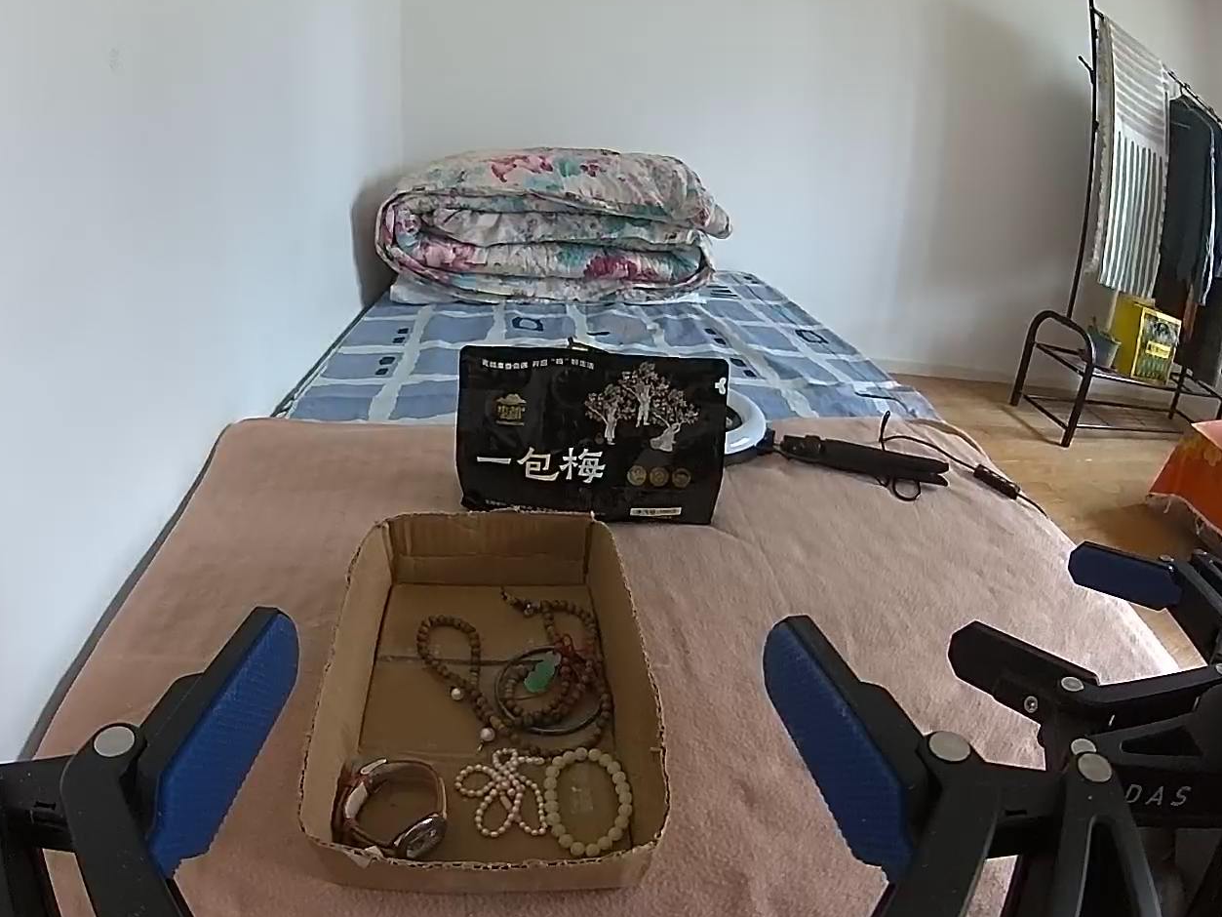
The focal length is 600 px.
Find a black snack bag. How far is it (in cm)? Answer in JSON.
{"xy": [563, 430], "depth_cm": 52.3}
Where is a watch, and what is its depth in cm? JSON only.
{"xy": [363, 778], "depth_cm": 28.2}
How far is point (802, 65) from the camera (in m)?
1.388
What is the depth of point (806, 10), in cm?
129.4
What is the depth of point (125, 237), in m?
0.422
